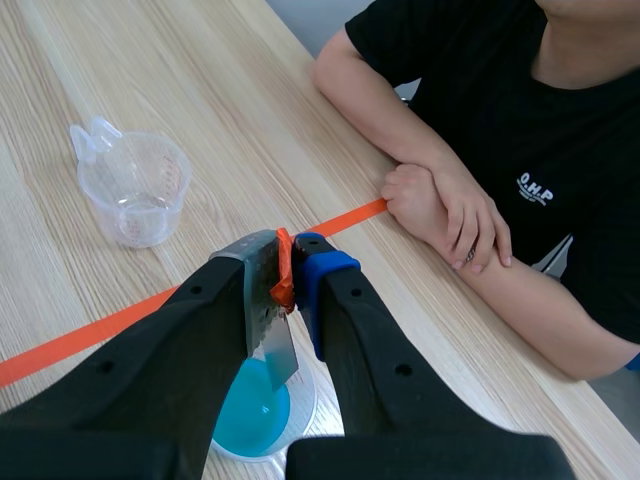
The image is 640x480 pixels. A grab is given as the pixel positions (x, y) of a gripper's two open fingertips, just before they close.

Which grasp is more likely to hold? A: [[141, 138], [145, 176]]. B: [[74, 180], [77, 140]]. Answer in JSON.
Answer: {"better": "A", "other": "finger_hits_object"}

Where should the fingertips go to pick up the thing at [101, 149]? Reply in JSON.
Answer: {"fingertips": [[97, 242], [119, 203]]}

